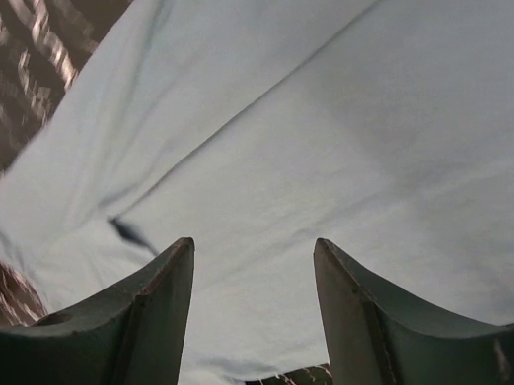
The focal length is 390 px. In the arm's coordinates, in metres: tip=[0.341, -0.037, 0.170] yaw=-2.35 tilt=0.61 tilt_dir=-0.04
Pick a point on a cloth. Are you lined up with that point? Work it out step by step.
Cloth: pixel (368, 103)
Spot straight below the gripper: (348, 139)
Error right in the image: about 0.011 m
Error up in the image: about 0.027 m
Image right, in the arm's axes = (cos(yaw), sin(yaw)) = (cos(-2.35), sin(-2.35)) = (-0.703, -0.711)
Image up, in the arm's axes = (-sin(yaw), cos(yaw)) = (0.711, -0.703)
Move = error right * image right + error up * image up = 0.011 * (-0.703, -0.711) + 0.027 * (0.711, -0.703) = (0.011, -0.027) m
Target = tip + move = (0.341, -0.037) + (0.011, -0.027) = (0.352, -0.064) m
Length of the move = sqrt(0.011^2 + (-0.027)^2) = 0.029 m
Lined up (within 0.02 m)? 0.029 >= 0.02, so no
